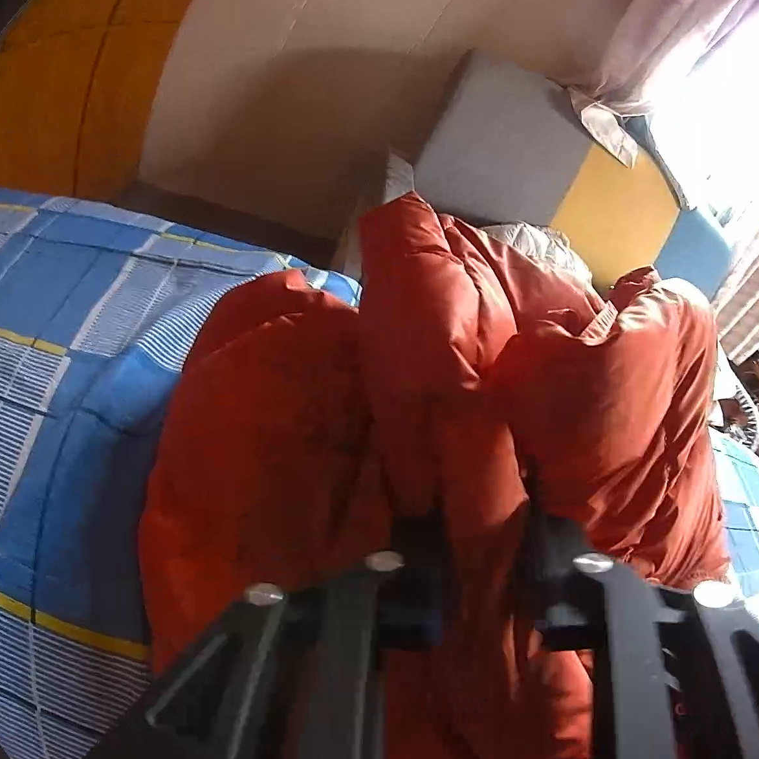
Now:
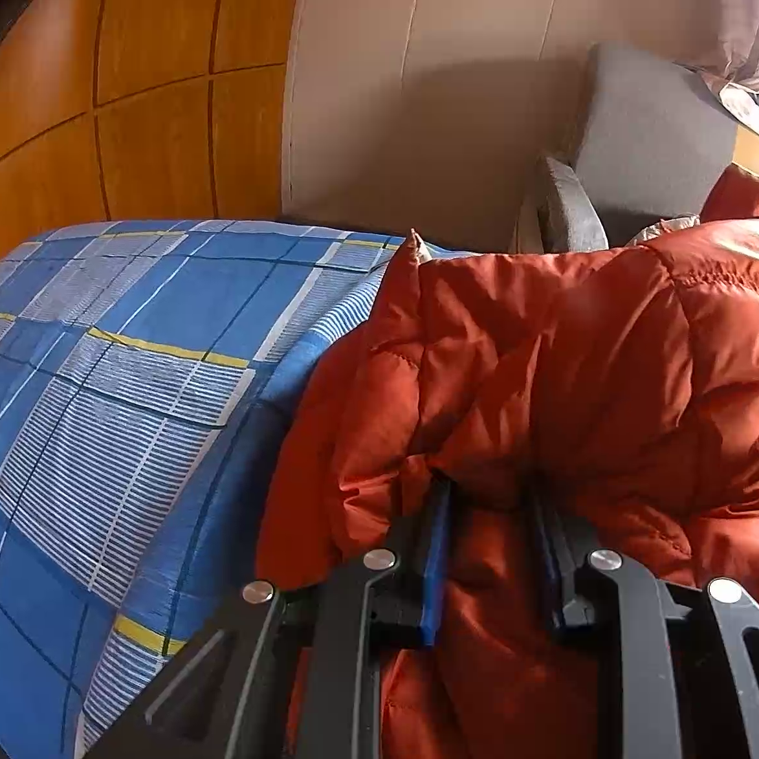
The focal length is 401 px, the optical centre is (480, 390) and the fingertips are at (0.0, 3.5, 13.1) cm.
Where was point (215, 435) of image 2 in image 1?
[39, 419]
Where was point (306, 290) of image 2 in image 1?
[122, 279]
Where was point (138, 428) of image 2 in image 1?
out of view
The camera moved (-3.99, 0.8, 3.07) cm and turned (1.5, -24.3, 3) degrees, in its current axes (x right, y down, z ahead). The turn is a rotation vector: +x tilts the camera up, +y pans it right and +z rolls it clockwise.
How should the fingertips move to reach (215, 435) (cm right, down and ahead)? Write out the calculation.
Same point in image 1: (39, 419)
Lens distortion: too large to triangulate
Estimated depth ≈ 16.9 cm
Right of the camera ≈ -13.4 cm
Down from the camera ≈ 2.2 cm
Offset = (right, down, depth) - fingertips = (-13.4, 2.2, 16.9) - (0.0, 3.5, 13.1) = (-13.4, -1.3, 3.8) cm
Between the fingers? no
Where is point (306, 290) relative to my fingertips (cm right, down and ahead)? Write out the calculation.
Same point in image 1: (122, 279)
Lens distortion: too large to triangulate
Estimated depth ≈ 25.4 cm
Right of the camera ≈ -12.1 cm
Down from the camera ≈ -7.0 cm
Offset = (right, down, depth) - fingertips = (-12.1, -7.0, 25.4) - (0.0, 3.5, 13.1) = (-12.1, -10.5, 12.3) cm
Between the fingers? no
